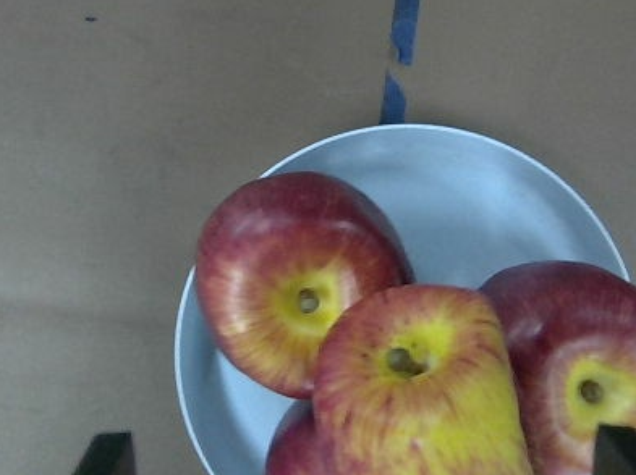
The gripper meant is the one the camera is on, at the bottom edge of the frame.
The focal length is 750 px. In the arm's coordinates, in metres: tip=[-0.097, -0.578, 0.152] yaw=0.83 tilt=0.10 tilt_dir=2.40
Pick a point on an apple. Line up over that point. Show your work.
Apple: pixel (415, 399)
Spot straight below the gripper: (352, 407)
Gap right in the picture: about 0.015 m
Gap up in the picture: about 0.003 m
Picture right, in the arm's axes = (cos(yaw), sin(yaw)) = (cos(0.83), sin(0.83)) = (0.675, 0.738)
Picture up, in the arm's axes = (-sin(yaw), cos(yaw)) = (-0.738, 0.675)
Move = gap right * picture right + gap up * picture up = 0.015 * (0.675, 0.738) + 0.003 * (-0.738, 0.675) = (0.008, 0.013) m
Target = tip + move = (-0.097, -0.578) + (0.008, 0.013) = (-0.089, -0.565) m
Distance to move = sqrt(0.008^2 + 0.013^2) = 0.015 m
Already lined up (within 0.02 m)? 0.015 < 0.02, so yes
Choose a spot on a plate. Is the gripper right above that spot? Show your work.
Plate: pixel (474, 209)
Spot straight below the gripper: (352, 407)
Gap right in the picture: about 0.057 m
Gap up in the picture: about 0.046 m
Picture right, in the arm's axes = (cos(yaw), sin(yaw)) = (cos(0.83), sin(0.83)) = (0.675, 0.738)
Picture up, in the arm's axes = (-sin(yaw), cos(yaw)) = (-0.738, 0.675)
Move = gap right * picture right + gap up * picture up = 0.057 * (0.675, 0.738) + 0.046 * (-0.738, 0.675) = (0.005, 0.073) m
Target = tip + move = (-0.097, -0.578) + (0.005, 0.073) = (-0.092, -0.505) m
Distance to move = sqrt(0.005^2 + 0.073^2) = 0.073 m
Lined up (within 0.02 m)? 0.073 >= 0.02, so no
